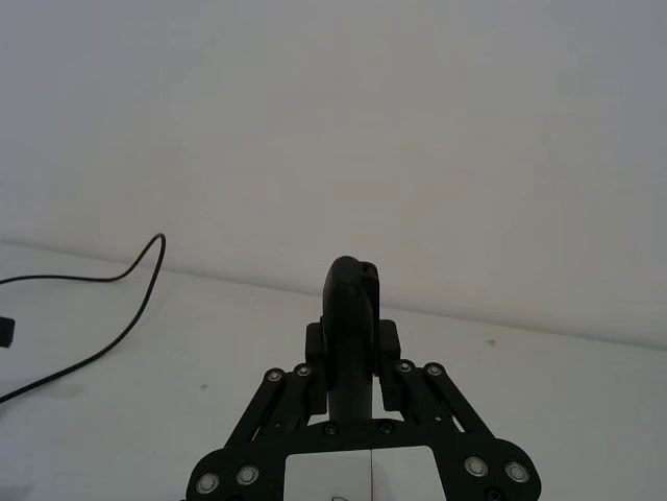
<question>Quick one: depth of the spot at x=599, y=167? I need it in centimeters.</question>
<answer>37.8 centimeters.</answer>
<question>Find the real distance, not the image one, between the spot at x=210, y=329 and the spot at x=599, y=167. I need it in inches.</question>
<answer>15.3 inches.</answer>
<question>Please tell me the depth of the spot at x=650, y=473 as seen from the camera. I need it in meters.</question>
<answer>0.272 meters.</answer>
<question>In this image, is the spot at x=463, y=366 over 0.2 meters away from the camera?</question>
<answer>Yes.</answer>
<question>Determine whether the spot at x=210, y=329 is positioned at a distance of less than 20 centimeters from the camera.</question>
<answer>No.</answer>
